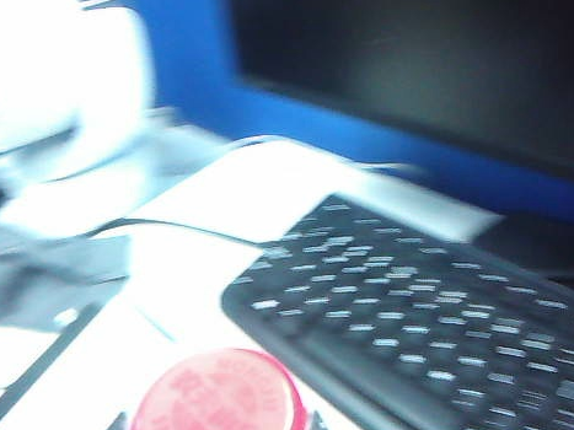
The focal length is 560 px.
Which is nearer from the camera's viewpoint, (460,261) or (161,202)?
(460,261)

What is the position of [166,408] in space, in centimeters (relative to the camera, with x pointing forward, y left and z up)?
(9.3, 2.0, -3.2)

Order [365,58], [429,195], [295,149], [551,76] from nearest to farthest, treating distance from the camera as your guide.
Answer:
[551,76] < [365,58] < [429,195] < [295,149]

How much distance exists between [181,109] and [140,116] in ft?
0.674

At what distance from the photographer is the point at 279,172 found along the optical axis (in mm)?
548

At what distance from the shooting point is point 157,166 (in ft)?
2.116

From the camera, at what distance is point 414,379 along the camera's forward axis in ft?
1.066

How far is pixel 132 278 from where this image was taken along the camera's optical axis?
0.438 meters

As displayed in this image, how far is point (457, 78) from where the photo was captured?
0.308 meters

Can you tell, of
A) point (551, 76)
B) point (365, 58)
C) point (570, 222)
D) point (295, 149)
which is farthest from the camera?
point (295, 149)

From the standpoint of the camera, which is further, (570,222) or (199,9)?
(199,9)

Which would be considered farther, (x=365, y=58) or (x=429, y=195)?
(x=429, y=195)

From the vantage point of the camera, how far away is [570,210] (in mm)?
444

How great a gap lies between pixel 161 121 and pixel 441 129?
1.582 feet

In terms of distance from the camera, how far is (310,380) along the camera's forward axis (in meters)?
0.345

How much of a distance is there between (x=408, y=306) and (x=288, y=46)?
18.8 centimetres

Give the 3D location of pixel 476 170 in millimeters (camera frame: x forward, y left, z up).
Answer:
(485, -162, 39)

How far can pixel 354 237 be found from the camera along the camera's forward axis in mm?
411

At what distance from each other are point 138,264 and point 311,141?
0.799 ft

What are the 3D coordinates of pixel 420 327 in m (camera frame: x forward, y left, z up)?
(0.348, -0.082, -0.069)

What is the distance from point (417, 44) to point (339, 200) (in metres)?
0.159

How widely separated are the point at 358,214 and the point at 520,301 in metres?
0.130

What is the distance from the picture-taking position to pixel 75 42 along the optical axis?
46.4cm
